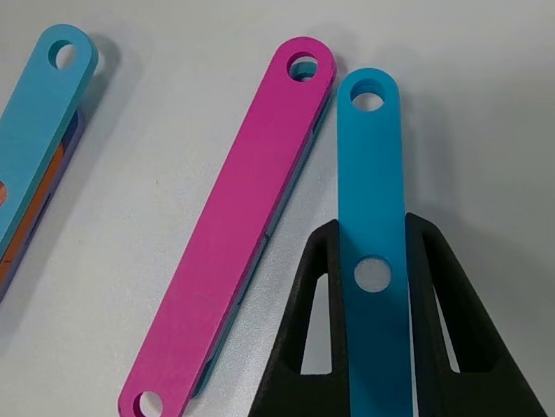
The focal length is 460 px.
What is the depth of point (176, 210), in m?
0.151
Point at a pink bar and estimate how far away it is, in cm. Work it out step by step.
Pixel: (223, 248)
Endpoints: (196, 223), (258, 251)
Size in the image = √((258 - 196)² + (251 - 223)²) = 68 px
Real size ≈ 2.1 cm
Depth = focal length × real size / size in the image = 460 × 2.1 / 68 = 14.2 cm
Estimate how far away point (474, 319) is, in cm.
9.7
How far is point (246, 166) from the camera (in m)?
0.137
